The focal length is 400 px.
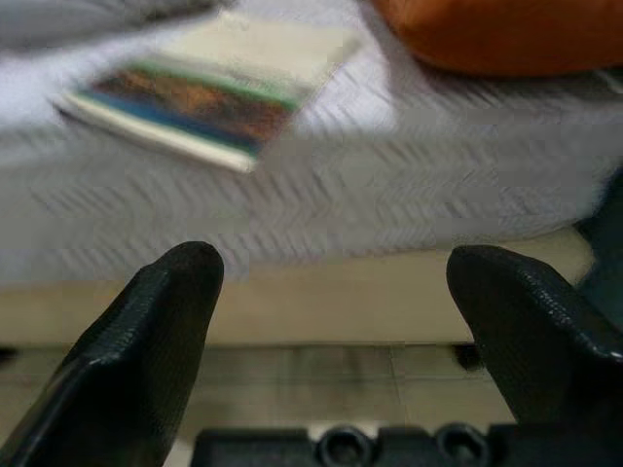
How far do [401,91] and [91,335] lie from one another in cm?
40.8

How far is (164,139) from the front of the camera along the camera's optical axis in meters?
0.356

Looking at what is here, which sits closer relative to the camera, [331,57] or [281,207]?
[281,207]

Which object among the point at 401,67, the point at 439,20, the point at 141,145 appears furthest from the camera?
the point at 401,67

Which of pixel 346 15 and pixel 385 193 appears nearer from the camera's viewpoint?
pixel 385 193

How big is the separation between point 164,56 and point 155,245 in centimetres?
23.6

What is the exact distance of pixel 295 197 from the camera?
0.401 metres

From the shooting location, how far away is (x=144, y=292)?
7.0 cm

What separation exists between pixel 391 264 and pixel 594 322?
1.339 feet

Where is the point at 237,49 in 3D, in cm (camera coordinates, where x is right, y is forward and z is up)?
(-9.6, 50.9, 23.4)

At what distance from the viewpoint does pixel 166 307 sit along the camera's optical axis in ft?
0.227

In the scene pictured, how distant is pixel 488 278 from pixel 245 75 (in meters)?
0.414

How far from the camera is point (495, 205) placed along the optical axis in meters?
0.434

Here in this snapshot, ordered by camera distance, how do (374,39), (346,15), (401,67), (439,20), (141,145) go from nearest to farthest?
(439,20) < (141,145) < (401,67) < (374,39) < (346,15)

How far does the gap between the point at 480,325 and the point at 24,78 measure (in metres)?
0.518

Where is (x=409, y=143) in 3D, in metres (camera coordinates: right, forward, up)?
(0.094, 0.380, 0.083)

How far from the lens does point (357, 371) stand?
677mm

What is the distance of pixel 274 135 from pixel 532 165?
268mm

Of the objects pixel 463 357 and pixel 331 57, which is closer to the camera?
pixel 331 57

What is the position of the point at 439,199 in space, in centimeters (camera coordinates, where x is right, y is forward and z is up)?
(13.6, 41.9, 3.2)

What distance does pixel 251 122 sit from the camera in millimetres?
364

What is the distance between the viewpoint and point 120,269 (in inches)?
17.29

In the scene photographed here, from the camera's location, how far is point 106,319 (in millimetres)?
64
